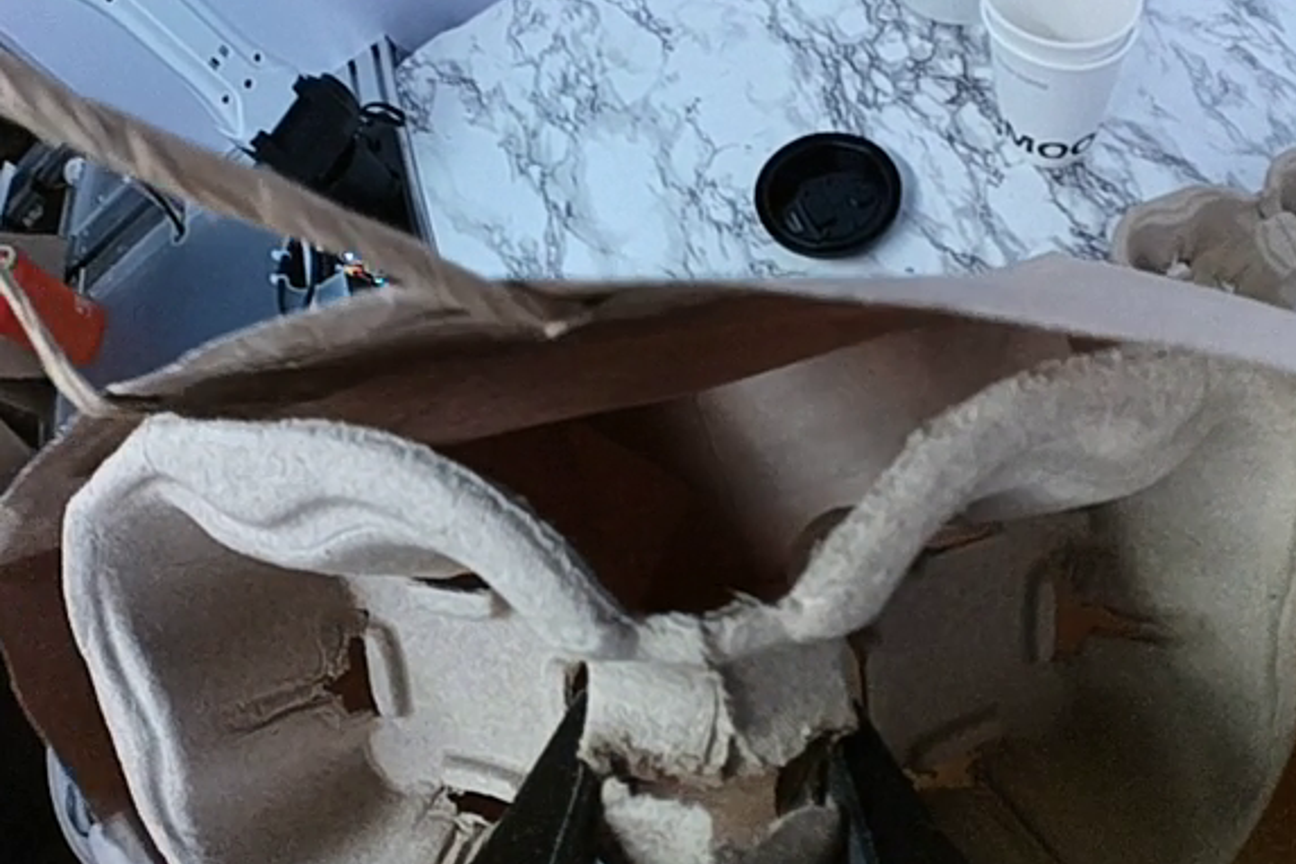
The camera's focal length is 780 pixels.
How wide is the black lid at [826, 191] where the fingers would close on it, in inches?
Approximately 3.4 inches
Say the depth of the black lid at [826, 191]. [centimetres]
Approximately 48.6 centimetres
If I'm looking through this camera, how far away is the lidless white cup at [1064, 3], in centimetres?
Approximately 39.6 centimetres
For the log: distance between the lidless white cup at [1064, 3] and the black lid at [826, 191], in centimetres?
Approximately 19.0 centimetres
